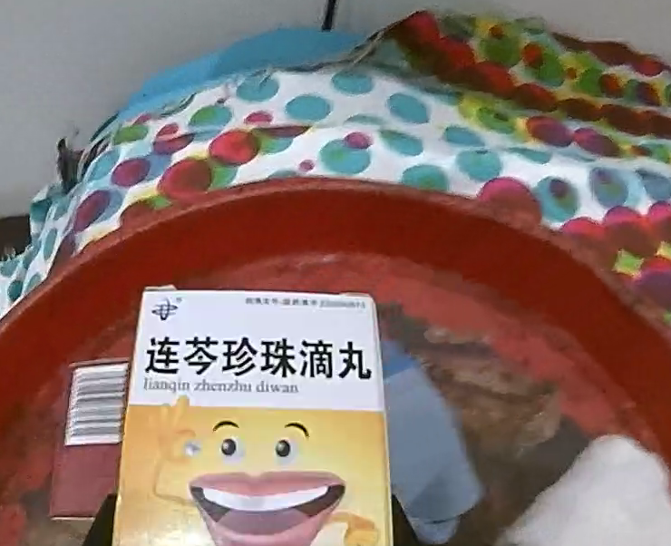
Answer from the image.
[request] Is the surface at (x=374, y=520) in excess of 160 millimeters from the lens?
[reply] No
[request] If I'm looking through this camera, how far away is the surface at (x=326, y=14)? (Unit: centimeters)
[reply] 33.5 centimeters
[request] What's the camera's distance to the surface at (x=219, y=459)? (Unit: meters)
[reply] 0.095 meters
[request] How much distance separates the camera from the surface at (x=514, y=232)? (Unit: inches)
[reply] 8.6 inches
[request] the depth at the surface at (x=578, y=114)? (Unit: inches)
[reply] 12.8 inches
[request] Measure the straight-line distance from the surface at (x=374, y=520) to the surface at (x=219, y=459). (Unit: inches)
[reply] 1.2 inches
